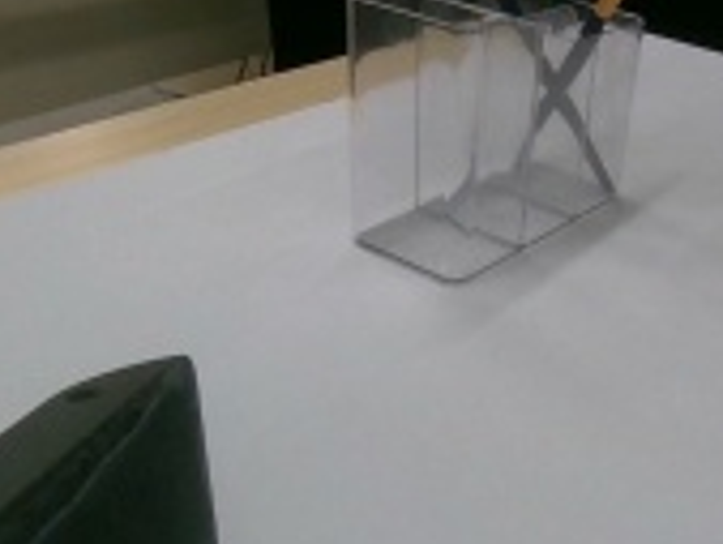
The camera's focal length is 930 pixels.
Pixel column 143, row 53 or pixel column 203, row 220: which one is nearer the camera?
pixel column 203, row 220

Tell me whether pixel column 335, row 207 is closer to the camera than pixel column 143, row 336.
no

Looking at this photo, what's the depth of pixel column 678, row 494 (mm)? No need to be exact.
257 mm

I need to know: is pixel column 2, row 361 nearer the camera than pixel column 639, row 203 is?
yes

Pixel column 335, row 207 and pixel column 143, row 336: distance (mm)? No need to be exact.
119 mm

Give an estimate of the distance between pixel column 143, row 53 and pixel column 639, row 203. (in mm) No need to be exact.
1488 mm

